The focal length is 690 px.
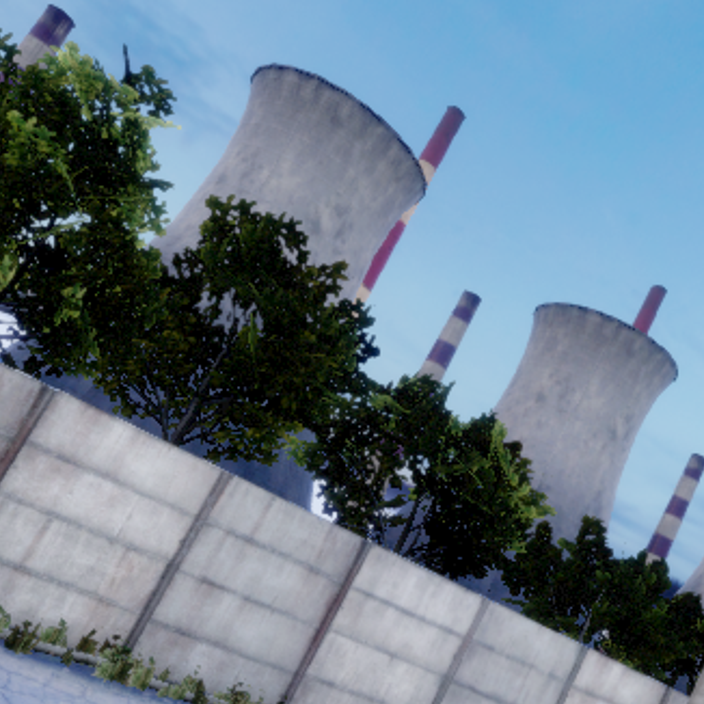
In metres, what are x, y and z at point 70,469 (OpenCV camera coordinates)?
(-4.49, 2.02, 12.11)

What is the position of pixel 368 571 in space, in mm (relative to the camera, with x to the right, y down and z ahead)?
(354, 4370, 13360)

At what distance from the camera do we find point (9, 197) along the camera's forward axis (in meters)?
15.2

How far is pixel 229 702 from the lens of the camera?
1180 cm

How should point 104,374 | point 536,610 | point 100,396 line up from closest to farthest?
point 104,374 < point 536,610 < point 100,396

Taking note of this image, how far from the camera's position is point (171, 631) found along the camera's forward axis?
1238cm

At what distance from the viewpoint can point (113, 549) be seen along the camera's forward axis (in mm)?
12200

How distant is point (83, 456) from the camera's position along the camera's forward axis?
12171 mm

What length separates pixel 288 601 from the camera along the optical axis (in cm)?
1295

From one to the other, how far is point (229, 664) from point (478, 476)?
8691 millimetres

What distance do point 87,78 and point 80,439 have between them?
7584mm

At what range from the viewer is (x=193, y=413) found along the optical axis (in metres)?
17.7

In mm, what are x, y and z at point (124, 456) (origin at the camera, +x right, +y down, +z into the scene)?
(-3722, 1856, 12335)

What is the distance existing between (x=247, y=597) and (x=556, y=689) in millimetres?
7461

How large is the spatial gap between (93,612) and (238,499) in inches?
115

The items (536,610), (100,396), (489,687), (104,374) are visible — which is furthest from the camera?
(100,396)

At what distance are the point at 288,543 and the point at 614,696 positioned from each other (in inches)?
352

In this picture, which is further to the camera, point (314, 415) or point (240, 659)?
point (314, 415)

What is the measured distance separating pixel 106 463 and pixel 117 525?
1078mm

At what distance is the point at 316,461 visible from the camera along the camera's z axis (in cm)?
2218

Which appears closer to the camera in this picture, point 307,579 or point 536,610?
point 307,579

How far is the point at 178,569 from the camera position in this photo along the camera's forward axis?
40.7 ft

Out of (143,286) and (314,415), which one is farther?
(314,415)
